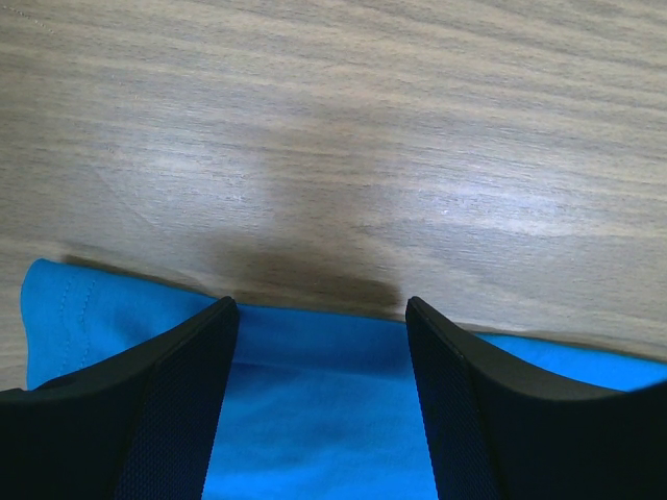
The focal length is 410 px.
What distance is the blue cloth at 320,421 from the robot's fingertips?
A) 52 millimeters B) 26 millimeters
A) 52 millimeters

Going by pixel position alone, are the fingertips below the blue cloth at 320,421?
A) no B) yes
A) no

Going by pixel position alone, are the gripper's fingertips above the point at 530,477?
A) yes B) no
A) yes

